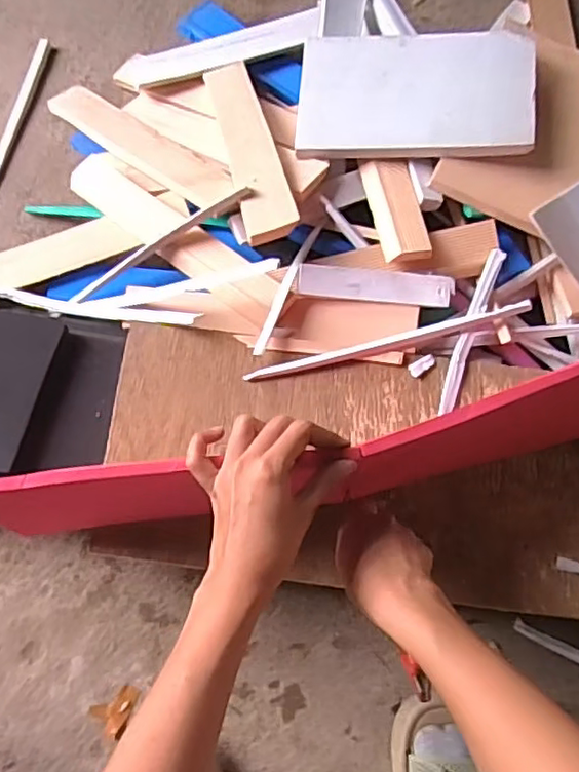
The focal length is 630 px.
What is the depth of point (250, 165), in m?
0.64
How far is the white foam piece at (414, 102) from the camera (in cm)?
62.8
